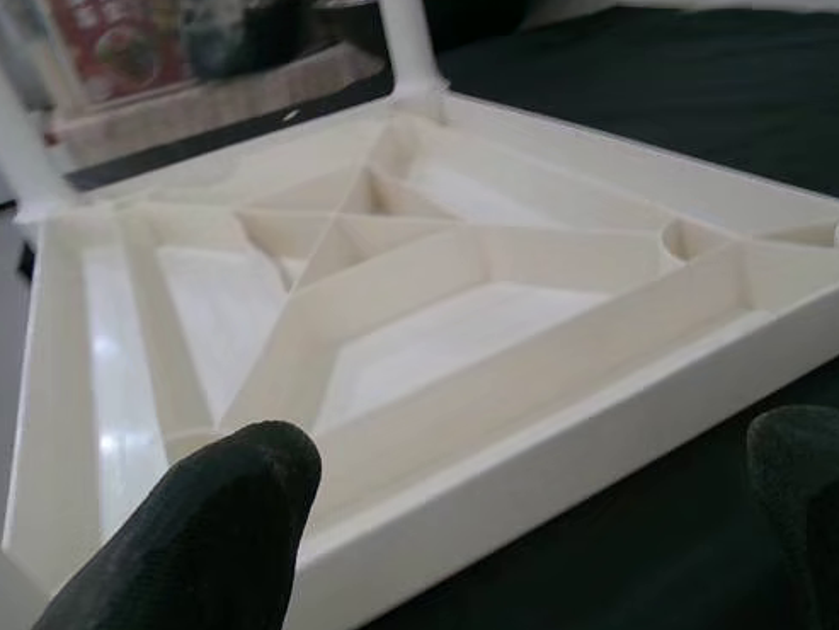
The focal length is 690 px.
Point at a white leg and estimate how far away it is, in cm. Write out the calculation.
Location: (421, 85)
Opposite edges: (387, 39), (427, 32)
Span in pixels = sqrt((427 - 387)**2 + (39 - 32)**2) = 41 px
Actual span ~ 3.7 cm
Depth = focal length * actual span / span in pixels = 690 * 3.7 / 41 = 62.3 cm
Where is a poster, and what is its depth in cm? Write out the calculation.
Location: (111, 14)
Opposite edges: (54, 41), (179, 20)
Span in pixels = sqrt((179 - 54)**2 + (41 - 20)**2) = 127 px
Actual span ~ 18.7 cm
Depth = focal length * actual span / span in pixels = 690 * 18.7 / 127 = 101.6 cm
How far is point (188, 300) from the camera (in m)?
0.393
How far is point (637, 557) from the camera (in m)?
0.202
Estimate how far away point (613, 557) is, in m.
0.204
